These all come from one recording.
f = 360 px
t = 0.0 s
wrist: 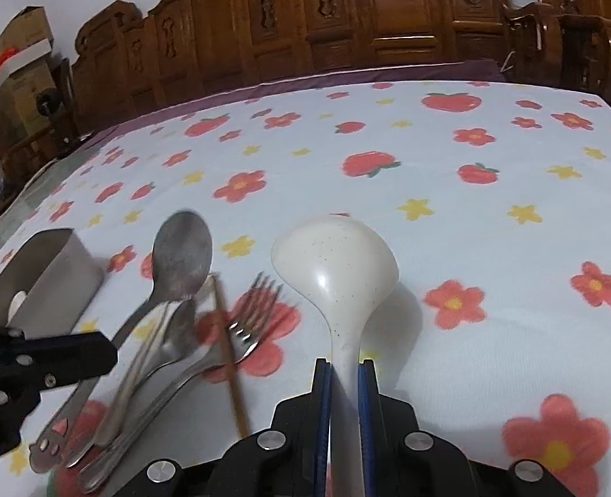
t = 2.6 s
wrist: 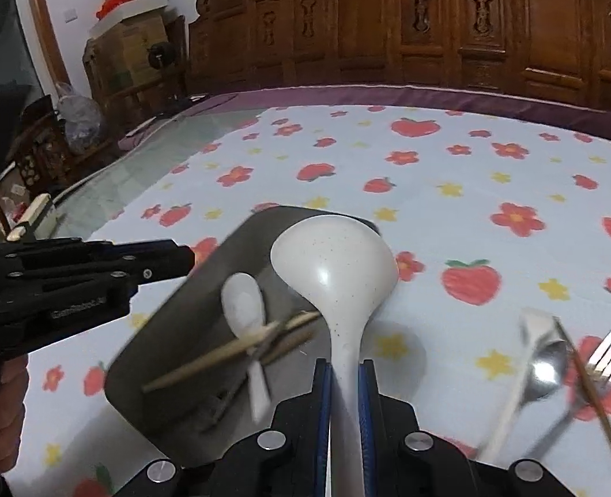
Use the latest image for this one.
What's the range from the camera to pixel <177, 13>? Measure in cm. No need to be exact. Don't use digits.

One hundred sixty-nine centimetres.

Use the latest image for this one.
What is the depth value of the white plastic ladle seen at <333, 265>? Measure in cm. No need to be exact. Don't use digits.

Fourteen centimetres.

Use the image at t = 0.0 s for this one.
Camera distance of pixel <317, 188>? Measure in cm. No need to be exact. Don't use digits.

Thirty-one centimetres.

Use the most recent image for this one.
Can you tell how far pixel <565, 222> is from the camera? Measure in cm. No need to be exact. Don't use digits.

Twenty-nine centimetres.

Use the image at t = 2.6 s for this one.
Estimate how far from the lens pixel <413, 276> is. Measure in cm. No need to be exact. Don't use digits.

Twenty-eight centimetres.

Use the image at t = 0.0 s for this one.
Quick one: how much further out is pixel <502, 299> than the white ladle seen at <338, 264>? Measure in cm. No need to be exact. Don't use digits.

Three centimetres.

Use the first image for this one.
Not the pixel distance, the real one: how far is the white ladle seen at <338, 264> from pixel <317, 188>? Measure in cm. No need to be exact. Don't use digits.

Eighteen centimetres.

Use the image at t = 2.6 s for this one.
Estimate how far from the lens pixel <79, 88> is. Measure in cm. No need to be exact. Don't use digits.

One hundred sixty-nine centimetres.

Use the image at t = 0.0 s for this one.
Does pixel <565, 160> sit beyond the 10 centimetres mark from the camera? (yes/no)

Yes.

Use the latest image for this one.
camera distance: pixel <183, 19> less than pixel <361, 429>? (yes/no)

No.

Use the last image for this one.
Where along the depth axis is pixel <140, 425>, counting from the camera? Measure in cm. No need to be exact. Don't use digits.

Twenty-one centimetres.

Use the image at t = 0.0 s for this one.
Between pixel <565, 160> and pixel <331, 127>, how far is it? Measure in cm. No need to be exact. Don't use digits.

Twenty-six centimetres.

